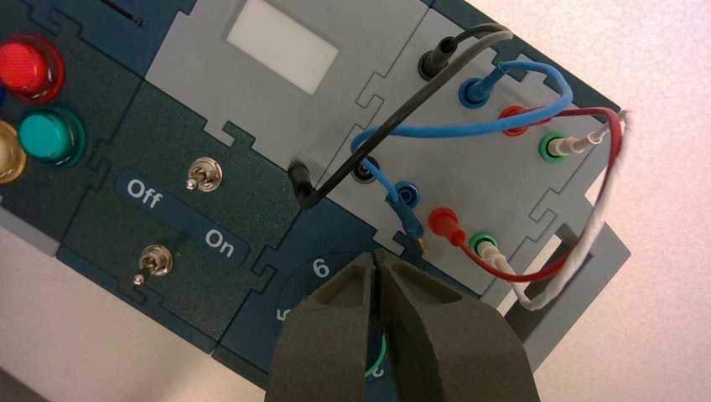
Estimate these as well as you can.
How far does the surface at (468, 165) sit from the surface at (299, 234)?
The distance is about 8.8 cm.
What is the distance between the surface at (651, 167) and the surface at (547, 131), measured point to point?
I get 14.3 cm.
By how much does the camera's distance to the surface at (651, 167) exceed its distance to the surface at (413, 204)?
That's about 7.6 cm.
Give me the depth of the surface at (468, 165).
Approximately 16.9 cm.
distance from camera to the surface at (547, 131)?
Close to 16.5 cm.
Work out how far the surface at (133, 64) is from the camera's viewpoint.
Its depth is about 17.1 cm.
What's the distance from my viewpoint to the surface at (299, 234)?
17.8 cm from the camera.
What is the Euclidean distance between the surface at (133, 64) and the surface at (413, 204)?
15.1 cm
